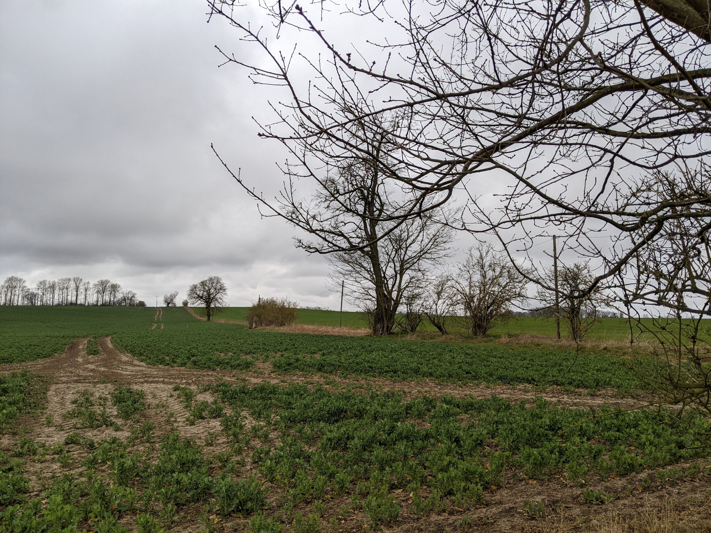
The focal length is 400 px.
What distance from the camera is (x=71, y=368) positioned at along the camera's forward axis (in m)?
18.3

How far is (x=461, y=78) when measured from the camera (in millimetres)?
2863

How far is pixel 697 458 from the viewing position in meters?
6.02

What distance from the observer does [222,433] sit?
7.91m

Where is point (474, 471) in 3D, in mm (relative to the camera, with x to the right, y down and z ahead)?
(1562, 2696, 5219)

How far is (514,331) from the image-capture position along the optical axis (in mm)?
33094

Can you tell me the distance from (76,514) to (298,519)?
2.51 metres

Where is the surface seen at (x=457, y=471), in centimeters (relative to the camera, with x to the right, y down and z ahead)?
(134, 269, 521)

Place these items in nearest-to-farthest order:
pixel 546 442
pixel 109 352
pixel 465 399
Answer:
pixel 546 442, pixel 465 399, pixel 109 352

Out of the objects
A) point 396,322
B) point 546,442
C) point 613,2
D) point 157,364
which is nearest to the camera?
point 613,2

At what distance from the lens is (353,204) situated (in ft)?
10.0

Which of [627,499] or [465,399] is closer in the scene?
[627,499]

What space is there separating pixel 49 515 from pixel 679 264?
6.31m

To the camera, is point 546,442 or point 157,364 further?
point 157,364

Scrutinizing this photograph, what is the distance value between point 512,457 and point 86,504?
582 centimetres

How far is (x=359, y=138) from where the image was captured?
2709 mm

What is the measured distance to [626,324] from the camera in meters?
3.70

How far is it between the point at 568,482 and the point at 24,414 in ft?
39.2

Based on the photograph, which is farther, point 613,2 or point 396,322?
point 396,322

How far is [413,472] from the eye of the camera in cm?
543

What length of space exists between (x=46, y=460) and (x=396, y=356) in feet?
42.8

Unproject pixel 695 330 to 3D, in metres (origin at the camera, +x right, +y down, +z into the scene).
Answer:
(2.35, 0.44, 2.75)

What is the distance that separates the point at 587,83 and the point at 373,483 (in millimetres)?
4987
